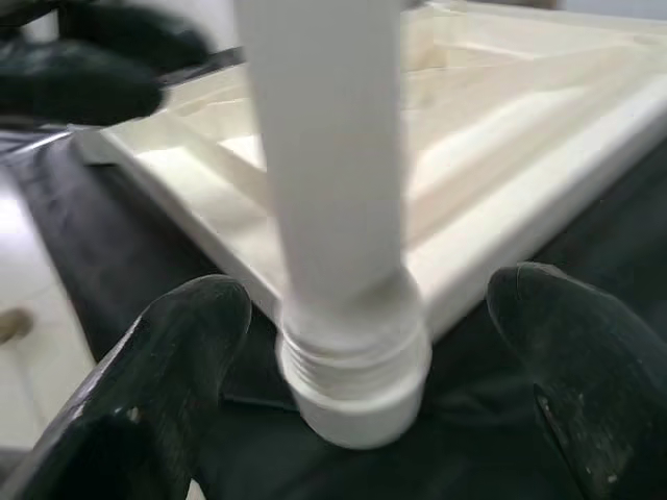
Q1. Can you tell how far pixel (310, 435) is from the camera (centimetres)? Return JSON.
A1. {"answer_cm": 13.3}

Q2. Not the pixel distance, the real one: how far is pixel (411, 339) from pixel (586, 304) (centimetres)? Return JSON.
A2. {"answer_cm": 5.0}

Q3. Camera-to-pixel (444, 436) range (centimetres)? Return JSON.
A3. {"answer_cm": 12.9}

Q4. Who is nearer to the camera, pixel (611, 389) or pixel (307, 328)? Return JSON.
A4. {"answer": "pixel (611, 389)"}

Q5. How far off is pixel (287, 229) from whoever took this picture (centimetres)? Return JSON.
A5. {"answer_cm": 9.3}

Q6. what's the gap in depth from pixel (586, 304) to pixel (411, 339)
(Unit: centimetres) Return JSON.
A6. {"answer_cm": 4.2}

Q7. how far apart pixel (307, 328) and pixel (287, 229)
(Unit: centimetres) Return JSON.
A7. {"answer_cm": 2.7}

